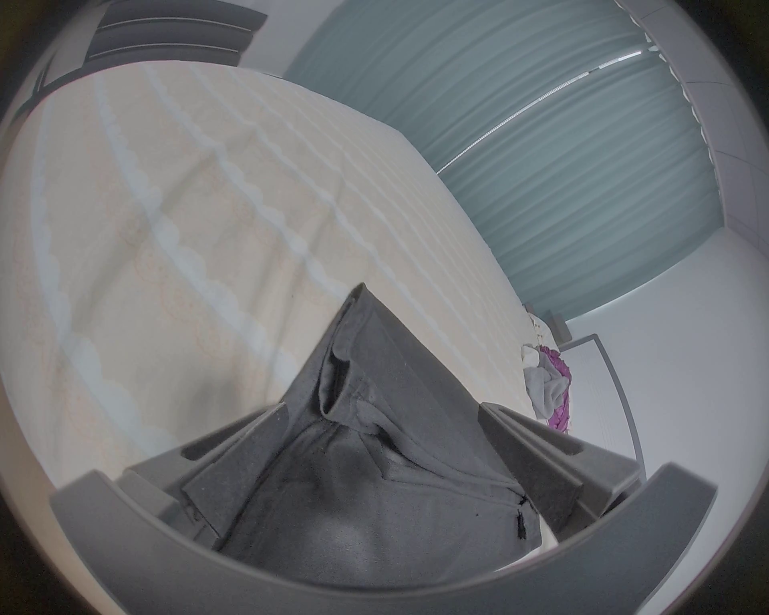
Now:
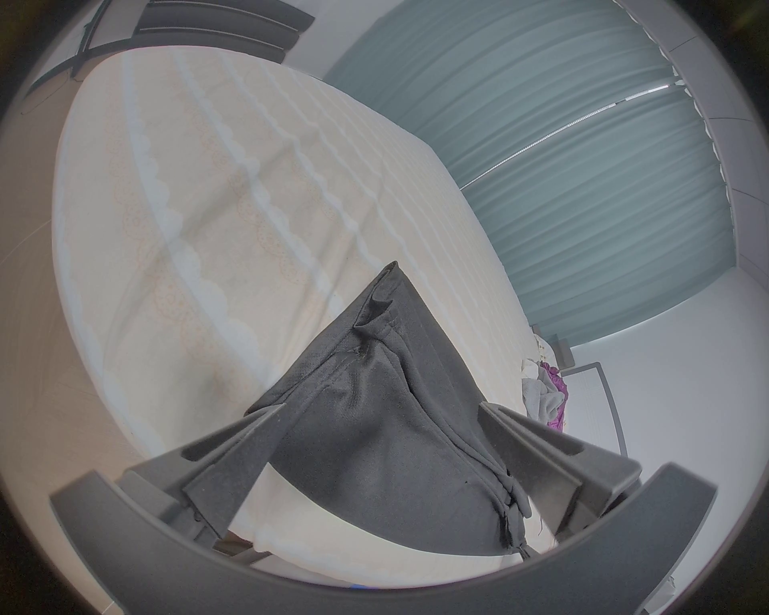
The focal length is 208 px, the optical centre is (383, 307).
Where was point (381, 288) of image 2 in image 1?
[346, 327]
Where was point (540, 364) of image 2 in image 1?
[539, 349]
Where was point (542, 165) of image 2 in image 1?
[519, 140]
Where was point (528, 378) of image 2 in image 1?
[530, 367]
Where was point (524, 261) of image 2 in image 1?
[511, 241]
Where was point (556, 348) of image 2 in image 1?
[552, 324]
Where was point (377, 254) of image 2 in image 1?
[339, 275]
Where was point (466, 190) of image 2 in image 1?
[444, 174]
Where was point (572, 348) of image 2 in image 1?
[567, 322]
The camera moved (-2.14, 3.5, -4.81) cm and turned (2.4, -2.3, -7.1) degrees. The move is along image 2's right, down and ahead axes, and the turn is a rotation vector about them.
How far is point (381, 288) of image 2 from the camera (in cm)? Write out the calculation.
Match in image 1: (346, 327)
Lens distortion: small
With the camera's turn undone = (346, 327) rotated by (-2.4, 2.3, 7.1) degrees = (352, 331)
Parallax in y = 331 - 288 = 43 px
Pixels from centre = 331 - 307 = 24 px
Depth = (focal length * move down - pixels from centre * move ahead) / parallax = (208 * 3.5 - 24 * (-4.81)) / 43 = (728 - (-115.44)) / 43 = 843.44 / 43 = 19.6 cm
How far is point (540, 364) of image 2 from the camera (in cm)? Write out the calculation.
Match in image 1: (539, 349)
Lens distortion: too large to triangulate
Depth by eye: about 67.0 cm
